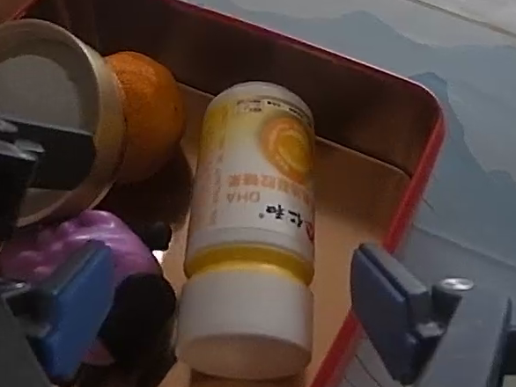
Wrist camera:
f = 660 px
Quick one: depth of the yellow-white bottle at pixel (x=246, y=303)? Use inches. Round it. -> Roughly 8 inches.
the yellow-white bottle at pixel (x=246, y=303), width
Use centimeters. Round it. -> I'd estimate 4 centimeters.
